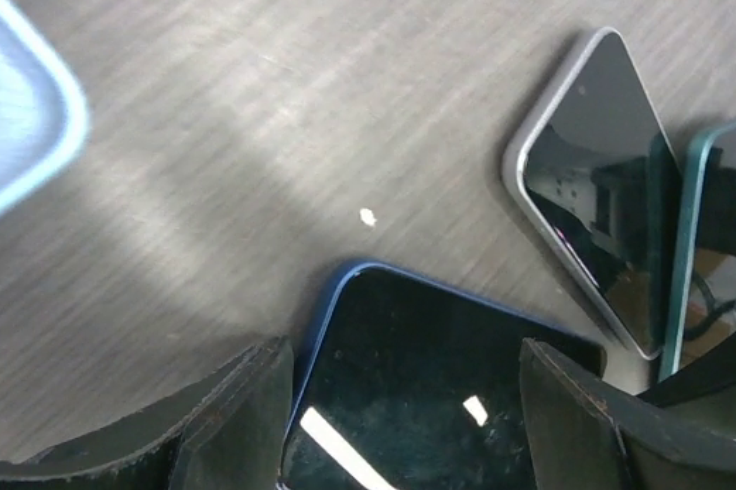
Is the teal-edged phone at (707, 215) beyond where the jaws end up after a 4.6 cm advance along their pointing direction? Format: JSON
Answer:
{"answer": true}
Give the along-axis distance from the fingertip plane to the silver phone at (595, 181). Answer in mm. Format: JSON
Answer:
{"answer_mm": 79}
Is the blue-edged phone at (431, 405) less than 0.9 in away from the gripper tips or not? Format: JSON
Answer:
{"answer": false}
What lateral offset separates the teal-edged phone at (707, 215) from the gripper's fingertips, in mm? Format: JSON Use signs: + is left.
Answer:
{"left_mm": -135}
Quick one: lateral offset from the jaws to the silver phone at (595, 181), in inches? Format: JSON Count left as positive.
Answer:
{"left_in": -2.8}
